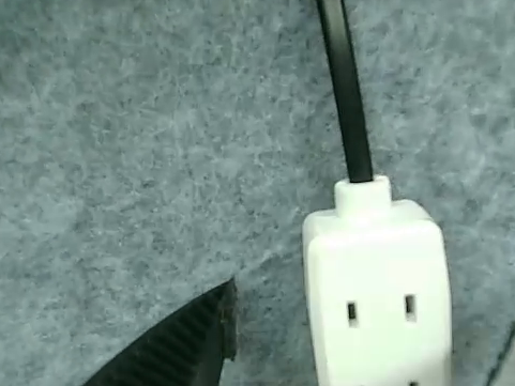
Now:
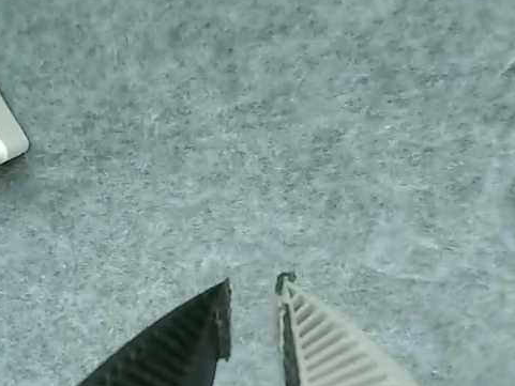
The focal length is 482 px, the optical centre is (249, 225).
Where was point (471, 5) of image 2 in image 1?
[171, 219]
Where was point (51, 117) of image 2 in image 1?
out of view
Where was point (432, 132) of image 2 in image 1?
hidden
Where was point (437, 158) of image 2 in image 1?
out of view
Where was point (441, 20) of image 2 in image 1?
[136, 237]
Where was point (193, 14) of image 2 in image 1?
out of view
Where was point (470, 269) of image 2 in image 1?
out of view
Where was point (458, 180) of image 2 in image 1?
out of view
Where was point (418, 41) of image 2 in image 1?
[111, 260]
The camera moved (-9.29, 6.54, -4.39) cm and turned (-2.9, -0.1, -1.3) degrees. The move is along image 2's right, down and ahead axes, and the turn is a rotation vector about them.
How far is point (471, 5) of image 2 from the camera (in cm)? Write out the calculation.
Same point in image 1: (171, 219)
Lens distortion: small
Corrected for the turn = (171, 219) rotated by (2.9, 0.1, 1.3) degrees = (172, 193)
Disparity in x = 172 - 471 = -299 px
Pixels from centre = 172 - 249 = -77 px
Depth = (focal length × move right - pixels from centre × move ahead) / disparity = (482 × (-9.29) - (-77) × (-4.39)) / (-299) = (-4477.78 - 338.03) / (-299) = -4815.81 / (-299) = 16.1 cm
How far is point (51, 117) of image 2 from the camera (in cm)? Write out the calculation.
Same point in image 1: out of view, so can't triangulate
Depth by eye ≈ 18.5 cm
